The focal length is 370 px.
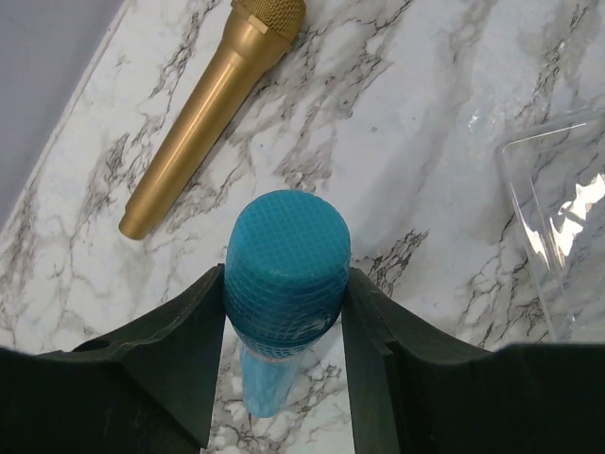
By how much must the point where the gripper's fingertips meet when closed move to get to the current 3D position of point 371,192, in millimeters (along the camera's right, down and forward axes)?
(55, -47, 118)

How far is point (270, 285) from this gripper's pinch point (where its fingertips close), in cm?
4.0

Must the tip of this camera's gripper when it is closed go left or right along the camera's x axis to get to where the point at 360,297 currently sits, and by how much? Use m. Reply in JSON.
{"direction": "right", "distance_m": 0.023}

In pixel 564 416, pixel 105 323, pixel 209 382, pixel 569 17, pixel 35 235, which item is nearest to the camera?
pixel 564 416

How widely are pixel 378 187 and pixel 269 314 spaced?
17.1 cm

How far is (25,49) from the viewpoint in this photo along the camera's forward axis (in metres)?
0.31

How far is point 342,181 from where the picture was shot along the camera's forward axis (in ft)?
0.90

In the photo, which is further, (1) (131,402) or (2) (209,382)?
(2) (209,382)

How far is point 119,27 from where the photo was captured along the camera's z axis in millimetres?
338

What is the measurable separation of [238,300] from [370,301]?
0.04 m

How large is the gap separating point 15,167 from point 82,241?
0.353 ft

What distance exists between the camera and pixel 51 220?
38.5 cm

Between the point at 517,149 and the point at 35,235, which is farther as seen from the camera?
the point at 35,235

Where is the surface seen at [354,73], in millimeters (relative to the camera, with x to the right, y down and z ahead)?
(36, -114, 266)

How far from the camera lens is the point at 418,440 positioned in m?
0.06

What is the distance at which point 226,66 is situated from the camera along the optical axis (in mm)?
260

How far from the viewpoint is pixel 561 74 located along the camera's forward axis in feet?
0.73

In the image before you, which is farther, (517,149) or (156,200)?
(156,200)

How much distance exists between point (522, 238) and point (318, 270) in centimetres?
18.6

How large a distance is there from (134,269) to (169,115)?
14.6 cm

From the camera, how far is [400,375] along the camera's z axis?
6.1cm

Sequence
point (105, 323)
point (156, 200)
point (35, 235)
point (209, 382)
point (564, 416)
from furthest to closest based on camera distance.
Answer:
point (35, 235) > point (105, 323) > point (156, 200) > point (209, 382) > point (564, 416)

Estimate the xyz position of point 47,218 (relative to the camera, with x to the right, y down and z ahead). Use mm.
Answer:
(-272, -14, 387)

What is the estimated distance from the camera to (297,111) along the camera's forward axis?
28.3 centimetres

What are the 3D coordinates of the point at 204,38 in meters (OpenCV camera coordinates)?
(-0.084, -0.162, 0.307)

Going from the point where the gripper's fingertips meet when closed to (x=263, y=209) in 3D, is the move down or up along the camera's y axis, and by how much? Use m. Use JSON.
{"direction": "up", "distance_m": 0.026}
